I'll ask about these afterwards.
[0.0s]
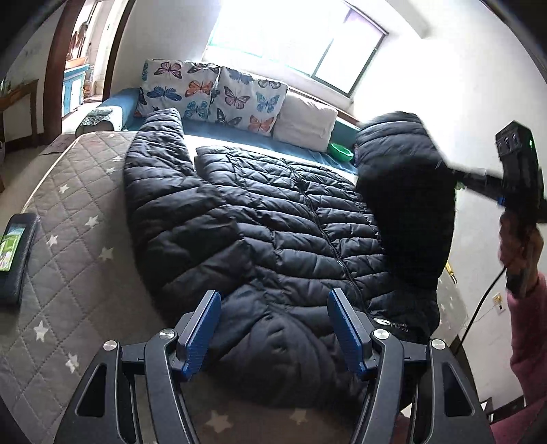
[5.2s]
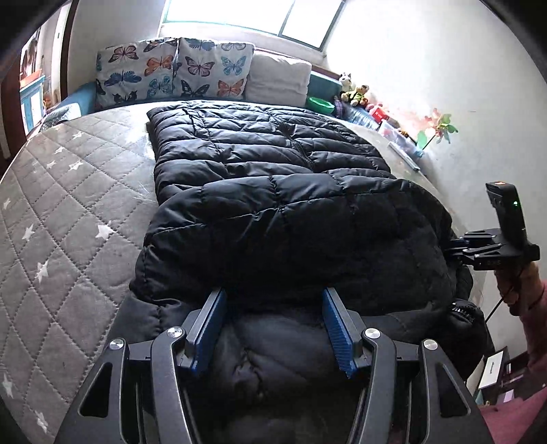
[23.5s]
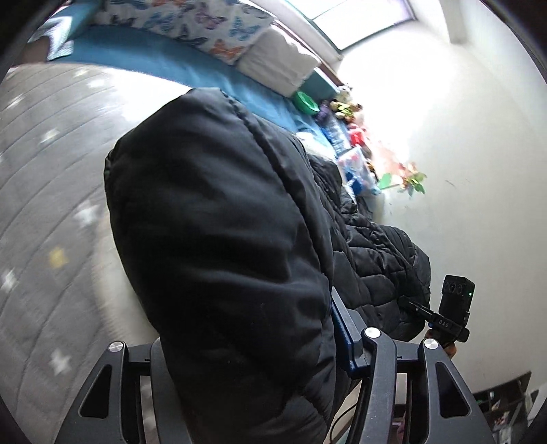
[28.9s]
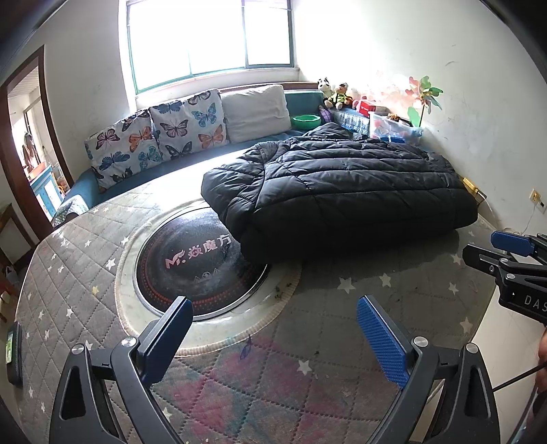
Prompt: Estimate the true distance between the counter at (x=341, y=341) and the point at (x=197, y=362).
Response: 19.8cm

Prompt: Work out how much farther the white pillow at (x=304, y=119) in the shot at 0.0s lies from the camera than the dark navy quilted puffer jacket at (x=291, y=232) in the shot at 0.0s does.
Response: 151.2cm

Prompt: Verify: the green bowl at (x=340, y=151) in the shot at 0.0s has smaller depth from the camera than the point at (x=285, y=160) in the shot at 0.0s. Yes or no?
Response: no

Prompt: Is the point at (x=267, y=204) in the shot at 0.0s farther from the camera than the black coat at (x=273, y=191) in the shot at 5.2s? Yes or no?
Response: yes

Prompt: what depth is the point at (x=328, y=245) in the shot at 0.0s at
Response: 38.7cm

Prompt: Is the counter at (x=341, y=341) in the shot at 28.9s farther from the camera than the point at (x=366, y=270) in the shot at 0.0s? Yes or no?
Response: no

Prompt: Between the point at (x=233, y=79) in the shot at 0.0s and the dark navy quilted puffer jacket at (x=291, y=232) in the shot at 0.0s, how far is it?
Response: 172.4cm

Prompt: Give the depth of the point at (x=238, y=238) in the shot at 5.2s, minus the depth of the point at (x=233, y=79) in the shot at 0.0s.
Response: -127.9cm

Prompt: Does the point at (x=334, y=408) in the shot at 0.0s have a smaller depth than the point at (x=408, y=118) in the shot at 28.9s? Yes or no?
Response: yes

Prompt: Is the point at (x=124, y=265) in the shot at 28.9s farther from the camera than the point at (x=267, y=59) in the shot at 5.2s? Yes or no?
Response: no

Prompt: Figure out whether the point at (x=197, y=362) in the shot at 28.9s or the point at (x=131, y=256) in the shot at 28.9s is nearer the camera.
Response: the point at (x=197, y=362) in the shot at 28.9s

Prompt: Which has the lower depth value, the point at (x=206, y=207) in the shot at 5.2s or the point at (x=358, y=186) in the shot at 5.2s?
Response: the point at (x=206, y=207) in the shot at 5.2s

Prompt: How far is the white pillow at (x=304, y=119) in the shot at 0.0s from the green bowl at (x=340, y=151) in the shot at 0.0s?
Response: 54.4cm

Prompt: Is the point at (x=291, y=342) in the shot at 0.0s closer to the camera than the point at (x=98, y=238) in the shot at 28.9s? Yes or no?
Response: yes

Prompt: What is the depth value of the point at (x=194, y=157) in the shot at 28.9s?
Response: 195.0cm

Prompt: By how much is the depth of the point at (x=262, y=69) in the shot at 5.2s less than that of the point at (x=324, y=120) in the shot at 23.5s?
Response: 103.6cm

